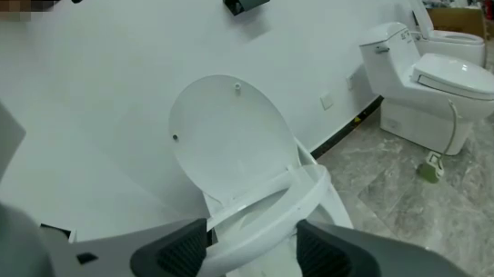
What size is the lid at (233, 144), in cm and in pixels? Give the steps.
Physical size ≈ 37.7 cm
Endpoints: (199, 79), (255, 185)
Size in pixels = √((255 - 199)² + (185 - 79)²) = 120 px
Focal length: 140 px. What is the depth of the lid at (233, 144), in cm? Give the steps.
Distance = focal length × physical size / size in pixels = 140 × 37.7 / 120 = 44.0 cm
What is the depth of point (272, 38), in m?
0.55
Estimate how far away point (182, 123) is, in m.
0.39
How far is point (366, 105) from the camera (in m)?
0.84
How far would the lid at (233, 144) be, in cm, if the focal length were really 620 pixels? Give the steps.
Distance = focal length × physical size / size in pixels = 620 × 37.7 / 120 = 194.8 cm
